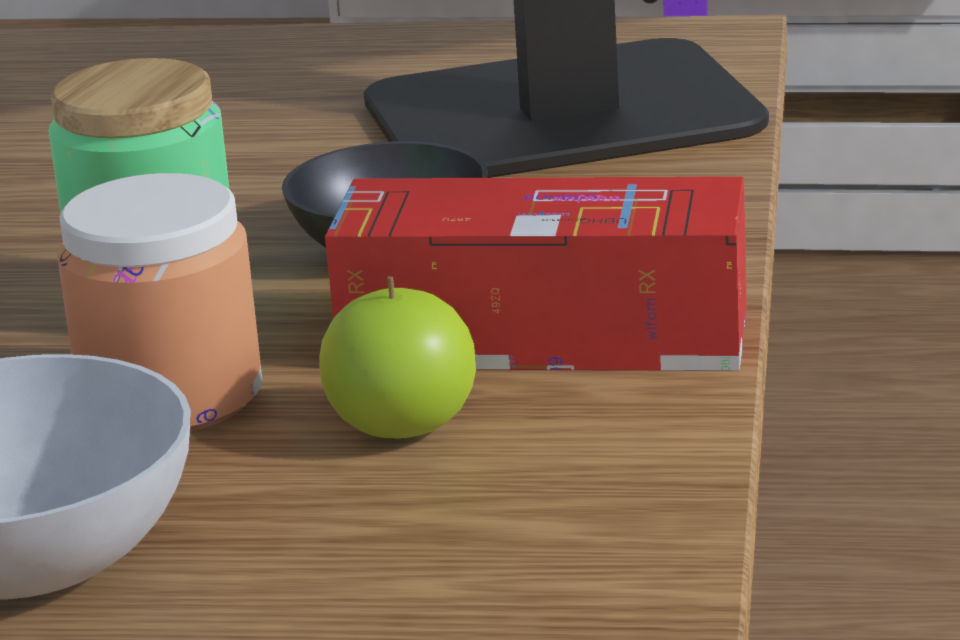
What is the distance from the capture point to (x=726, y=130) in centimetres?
150.6

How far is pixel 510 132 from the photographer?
1.52 meters

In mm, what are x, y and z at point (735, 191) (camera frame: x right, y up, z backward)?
(124, 62, -1252)

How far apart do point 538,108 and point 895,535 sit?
1.17 meters

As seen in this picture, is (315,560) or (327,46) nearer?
(315,560)

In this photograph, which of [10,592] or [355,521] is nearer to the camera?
[10,592]

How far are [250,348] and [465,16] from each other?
6.801 ft

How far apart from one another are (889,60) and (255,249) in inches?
74.84

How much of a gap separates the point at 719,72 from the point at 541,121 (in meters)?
0.13

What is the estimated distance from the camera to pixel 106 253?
1.17 m

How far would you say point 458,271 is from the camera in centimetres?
123.3

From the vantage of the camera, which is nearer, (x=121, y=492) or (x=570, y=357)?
(x=121, y=492)

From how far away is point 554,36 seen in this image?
1.51m

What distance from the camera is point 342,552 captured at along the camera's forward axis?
3.616ft

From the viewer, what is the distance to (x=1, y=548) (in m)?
1.03

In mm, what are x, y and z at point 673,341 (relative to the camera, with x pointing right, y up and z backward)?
(93, -10, -1233)

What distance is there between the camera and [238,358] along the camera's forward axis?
121.2 cm
